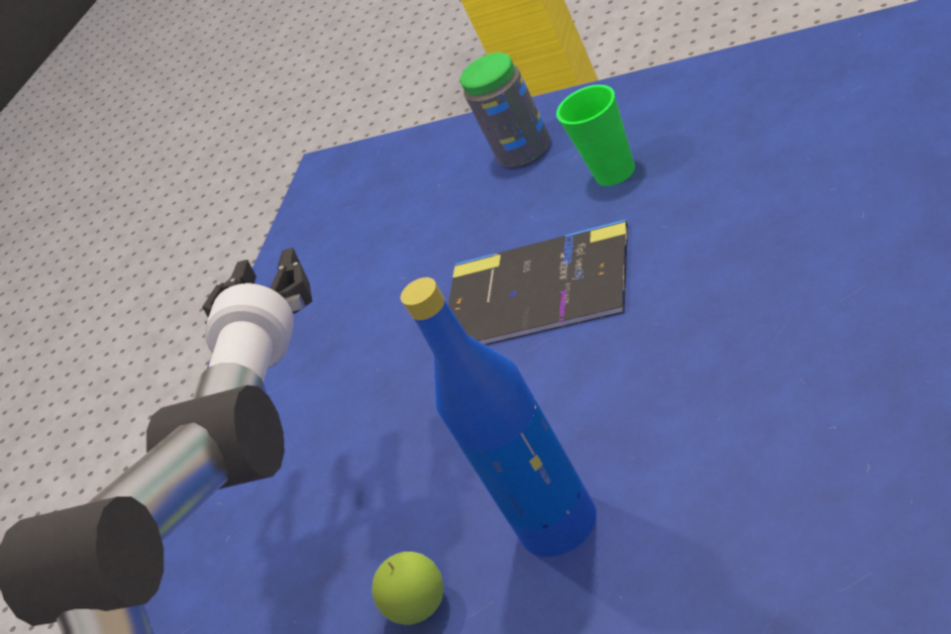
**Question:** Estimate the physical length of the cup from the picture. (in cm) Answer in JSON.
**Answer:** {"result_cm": 12}

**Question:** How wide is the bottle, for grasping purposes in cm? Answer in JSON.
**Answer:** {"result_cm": 7}

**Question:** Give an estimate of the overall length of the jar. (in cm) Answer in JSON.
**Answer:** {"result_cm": 14}

